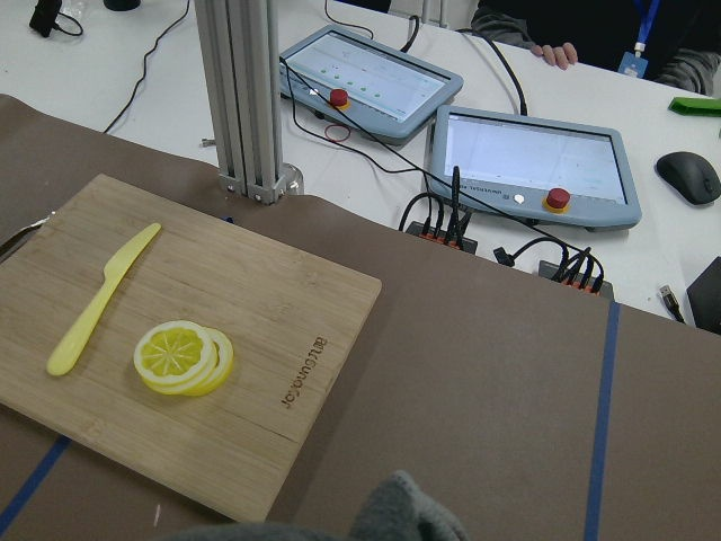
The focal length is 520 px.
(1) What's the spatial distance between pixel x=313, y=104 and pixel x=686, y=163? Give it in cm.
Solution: 59.2 cm
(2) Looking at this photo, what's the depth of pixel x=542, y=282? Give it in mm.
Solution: Maybe 535 mm.
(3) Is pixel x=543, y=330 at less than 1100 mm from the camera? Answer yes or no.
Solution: yes
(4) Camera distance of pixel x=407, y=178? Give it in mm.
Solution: 777 mm from the camera.
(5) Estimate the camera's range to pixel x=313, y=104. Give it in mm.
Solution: Pixel x=313, y=104 sits about 834 mm away.
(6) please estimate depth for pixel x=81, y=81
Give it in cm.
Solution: Roughly 87.9 cm.
